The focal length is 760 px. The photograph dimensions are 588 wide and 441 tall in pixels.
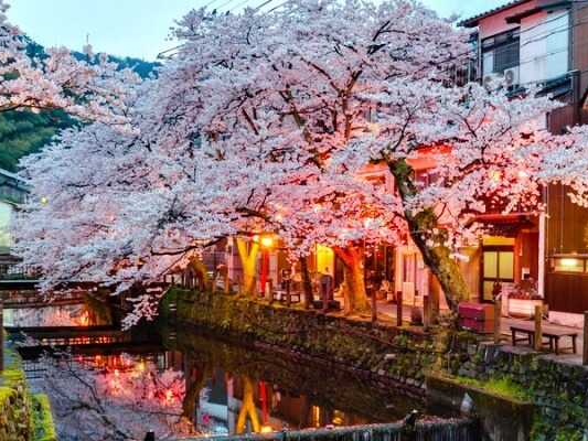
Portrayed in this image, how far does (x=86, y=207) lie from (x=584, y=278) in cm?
1811

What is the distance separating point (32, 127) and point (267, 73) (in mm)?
46392

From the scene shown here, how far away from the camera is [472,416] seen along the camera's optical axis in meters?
15.4

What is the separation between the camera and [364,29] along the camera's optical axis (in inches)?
807

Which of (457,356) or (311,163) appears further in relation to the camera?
(311,163)

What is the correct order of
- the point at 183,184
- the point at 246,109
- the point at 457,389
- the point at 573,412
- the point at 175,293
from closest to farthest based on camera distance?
1. the point at 573,412
2. the point at 457,389
3. the point at 183,184
4. the point at 246,109
5. the point at 175,293

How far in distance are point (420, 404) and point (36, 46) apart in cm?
4267

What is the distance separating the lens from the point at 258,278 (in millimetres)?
40331

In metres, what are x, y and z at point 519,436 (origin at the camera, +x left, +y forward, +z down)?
(-4.30, 14.16, 4.12)

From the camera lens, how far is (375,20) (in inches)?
826

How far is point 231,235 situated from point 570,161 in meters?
9.25

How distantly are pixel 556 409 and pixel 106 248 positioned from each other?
12803mm

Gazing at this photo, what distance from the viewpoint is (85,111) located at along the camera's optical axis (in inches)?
563

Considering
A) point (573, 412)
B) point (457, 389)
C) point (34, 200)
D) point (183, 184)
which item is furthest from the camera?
point (34, 200)

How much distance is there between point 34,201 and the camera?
49079mm

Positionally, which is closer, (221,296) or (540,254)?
(540,254)

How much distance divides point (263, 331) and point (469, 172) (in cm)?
1228

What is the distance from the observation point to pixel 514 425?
46.9 ft

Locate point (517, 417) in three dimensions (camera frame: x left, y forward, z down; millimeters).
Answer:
(-4316, 14300, 3803)

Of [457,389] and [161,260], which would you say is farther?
[161,260]

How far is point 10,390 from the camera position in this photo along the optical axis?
506 inches

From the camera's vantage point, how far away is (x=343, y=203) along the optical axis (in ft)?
70.7

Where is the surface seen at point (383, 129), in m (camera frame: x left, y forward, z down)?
(-2.43, 20.43, -2.48)
